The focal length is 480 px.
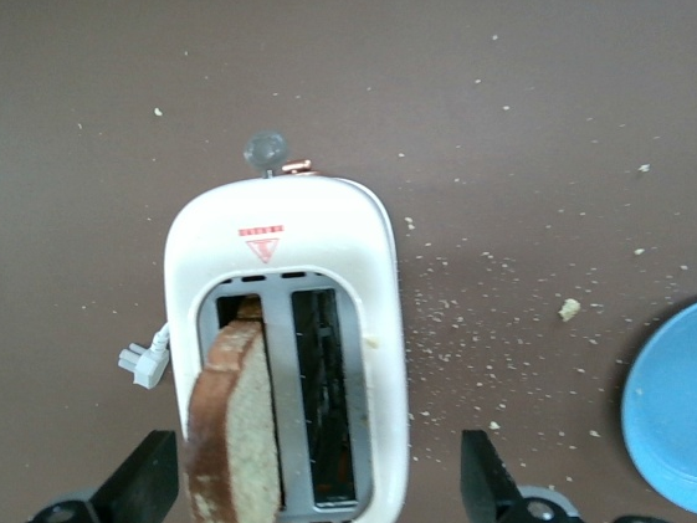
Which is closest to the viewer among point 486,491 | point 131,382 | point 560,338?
point 486,491

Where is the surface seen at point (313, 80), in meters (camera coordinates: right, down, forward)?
(-0.029, -0.151, 0.398)

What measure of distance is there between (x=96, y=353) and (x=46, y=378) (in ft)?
0.184

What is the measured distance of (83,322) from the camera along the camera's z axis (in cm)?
43.7

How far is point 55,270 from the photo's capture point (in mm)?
432

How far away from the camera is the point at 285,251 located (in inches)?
9.97

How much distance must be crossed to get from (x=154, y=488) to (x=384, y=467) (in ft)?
0.528

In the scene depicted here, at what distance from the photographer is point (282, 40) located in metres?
0.395

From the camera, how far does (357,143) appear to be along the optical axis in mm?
403

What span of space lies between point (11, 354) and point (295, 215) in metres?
0.364

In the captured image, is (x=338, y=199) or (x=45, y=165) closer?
(x=338, y=199)

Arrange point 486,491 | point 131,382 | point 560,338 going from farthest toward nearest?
point 131,382, point 560,338, point 486,491

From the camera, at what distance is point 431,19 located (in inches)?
15.24

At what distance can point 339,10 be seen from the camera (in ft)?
1.279

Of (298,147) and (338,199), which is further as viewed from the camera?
(298,147)

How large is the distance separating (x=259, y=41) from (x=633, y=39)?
0.303 m

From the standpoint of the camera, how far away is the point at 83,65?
40.7 cm

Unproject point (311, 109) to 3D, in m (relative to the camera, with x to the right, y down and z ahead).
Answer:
(-0.031, -0.127, 0.401)

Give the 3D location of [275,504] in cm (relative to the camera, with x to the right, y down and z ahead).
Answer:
(-4.0, 13.3, 26.3)

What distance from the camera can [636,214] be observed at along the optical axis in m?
0.398

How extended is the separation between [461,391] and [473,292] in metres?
0.090

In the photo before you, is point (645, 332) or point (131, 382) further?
point (131, 382)

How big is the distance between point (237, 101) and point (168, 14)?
9.1 centimetres
